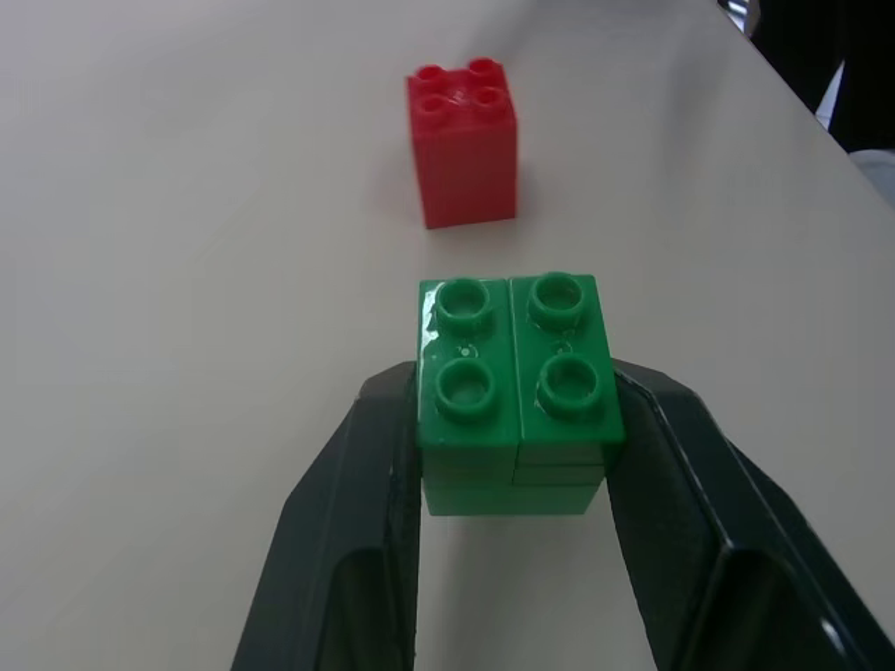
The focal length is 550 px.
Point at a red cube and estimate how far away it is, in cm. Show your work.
Location: (464, 133)
Opposite edges: (456, 70), (476, 221)
Apparent size = √((476 - 456)² + (221 - 70)²) = 152 px
Real size ≈ 4.4 cm
Depth = focal length × real size / apparent size = 550 × 4.4 / 152 = 15.9 cm
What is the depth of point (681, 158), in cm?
18.0
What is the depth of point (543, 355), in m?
0.086
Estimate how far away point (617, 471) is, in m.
0.085
